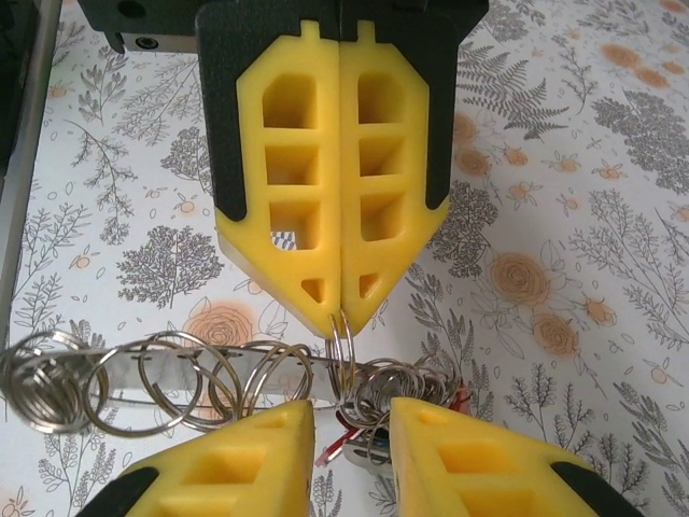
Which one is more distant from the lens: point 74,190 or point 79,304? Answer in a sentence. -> From the camera's viewpoint, the farther of point 74,190 and point 79,304 is point 74,190.
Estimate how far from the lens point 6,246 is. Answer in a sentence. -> Point 6,246 has a depth from the camera of 26.0 cm.
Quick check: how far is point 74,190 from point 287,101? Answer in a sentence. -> The actual distance between point 74,190 and point 287,101 is close to 26.8 cm.
